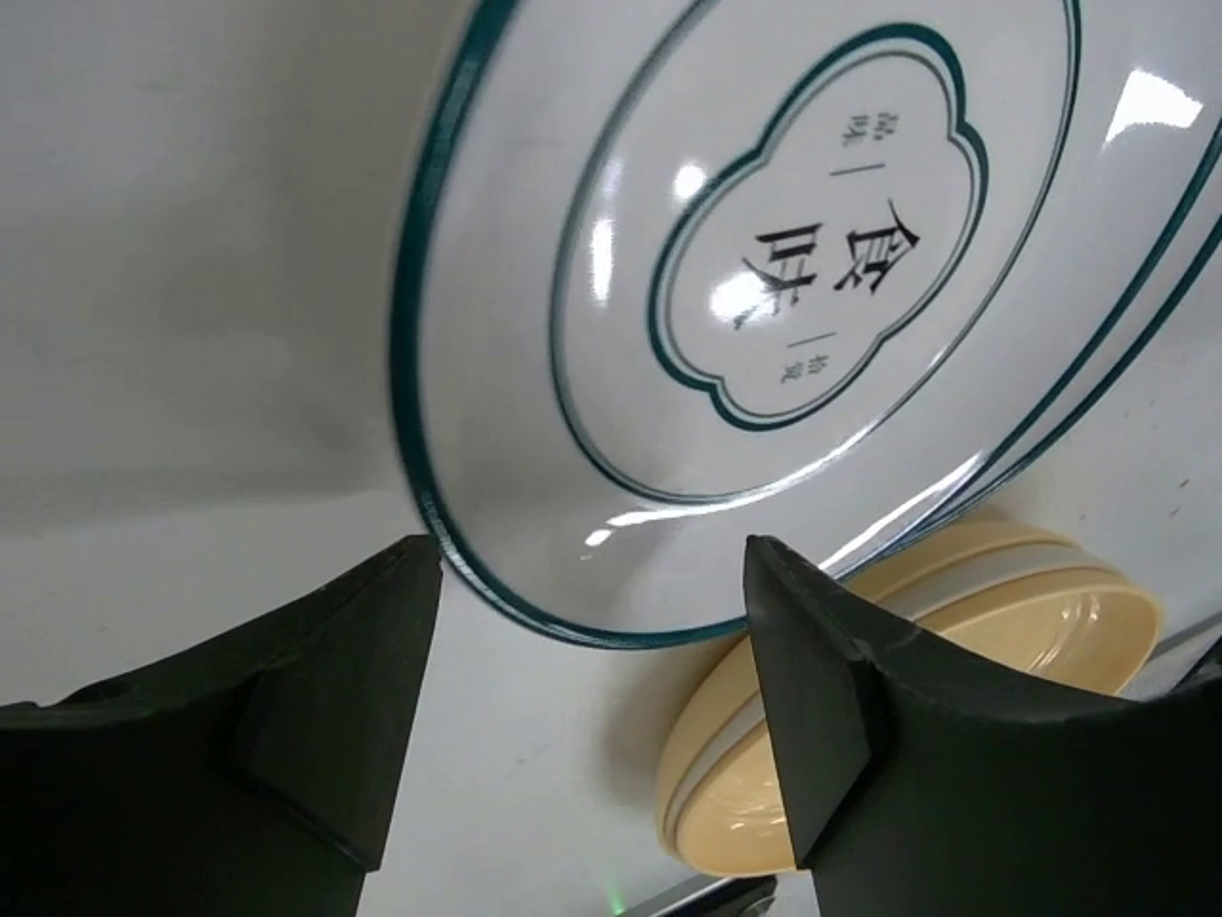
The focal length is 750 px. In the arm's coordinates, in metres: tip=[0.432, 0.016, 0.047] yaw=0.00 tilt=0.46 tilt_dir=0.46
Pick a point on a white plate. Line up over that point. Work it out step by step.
White plate: pixel (613, 411)
Going straight down, the gripper lands at: (549, 484)
Error right in the image ~ 0.015 m
Error up in the image ~ 0.016 m
Image right, in the arm's axes = (cos(yaw), sin(yaw)) = (cos(0.00), sin(0.00)) = (1.000, 0.000)
Image up, in the arm's axes = (-sin(yaw), cos(yaw)) = (0.000, 1.000)
Move = error right * image right + error up * image up = 0.015 * (1.000, 0.000) + 0.016 * (0.000, 1.000) = (0.015, 0.016) m
Target = tip + move = (0.432, 0.016) + (0.015, 0.016) = (0.447, 0.032) m
Distance to move = sqrt(0.015**2 + 0.016**2) = 0.022 m
Lined up before the move (within 0.02 m)? 0.022 >= 0.02, so no
